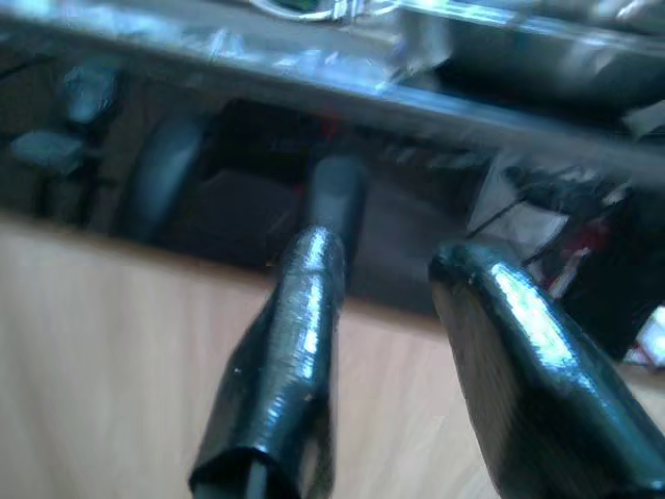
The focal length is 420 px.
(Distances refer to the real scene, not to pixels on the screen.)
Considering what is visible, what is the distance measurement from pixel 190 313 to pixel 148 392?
98 mm

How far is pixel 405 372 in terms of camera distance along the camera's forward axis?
9.76 inches

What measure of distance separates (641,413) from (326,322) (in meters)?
0.045

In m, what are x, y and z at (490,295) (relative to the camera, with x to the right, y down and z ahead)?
(0.026, 0.009, 0.068)

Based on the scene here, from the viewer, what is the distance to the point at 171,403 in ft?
1.037

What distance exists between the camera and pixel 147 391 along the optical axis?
314 millimetres

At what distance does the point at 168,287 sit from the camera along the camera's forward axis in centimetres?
25.7

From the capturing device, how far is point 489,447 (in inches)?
2.72

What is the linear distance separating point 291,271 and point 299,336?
1.6cm

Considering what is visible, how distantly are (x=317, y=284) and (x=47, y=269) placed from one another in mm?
269

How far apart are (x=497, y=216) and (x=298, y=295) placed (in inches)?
5.47

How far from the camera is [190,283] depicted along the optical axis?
0.825 feet

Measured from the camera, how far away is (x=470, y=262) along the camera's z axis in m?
0.078

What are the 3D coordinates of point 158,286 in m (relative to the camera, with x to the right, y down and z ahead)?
(-0.108, 0.028, 0.258)

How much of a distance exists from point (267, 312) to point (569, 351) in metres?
0.044

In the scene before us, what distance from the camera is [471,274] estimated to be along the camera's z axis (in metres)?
0.075

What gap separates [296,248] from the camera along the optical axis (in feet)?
0.277

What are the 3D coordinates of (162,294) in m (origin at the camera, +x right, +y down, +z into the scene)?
(-0.107, 0.033, 0.261)
